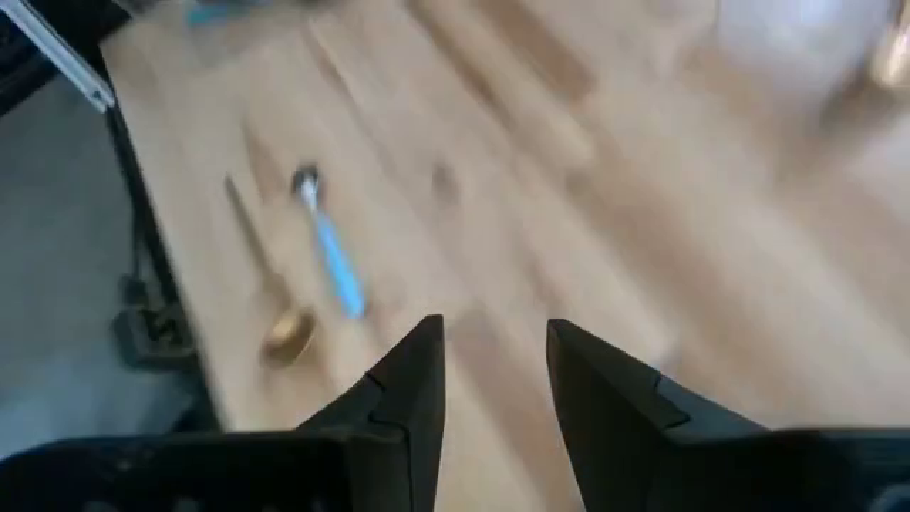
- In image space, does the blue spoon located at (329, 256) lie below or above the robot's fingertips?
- above
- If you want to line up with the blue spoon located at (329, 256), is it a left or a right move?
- left
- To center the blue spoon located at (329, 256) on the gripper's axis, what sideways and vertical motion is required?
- left by 12.5 cm; down by 8.2 cm
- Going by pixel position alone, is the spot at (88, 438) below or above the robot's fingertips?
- below
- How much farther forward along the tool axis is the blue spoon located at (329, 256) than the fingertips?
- approximately 26.6 cm
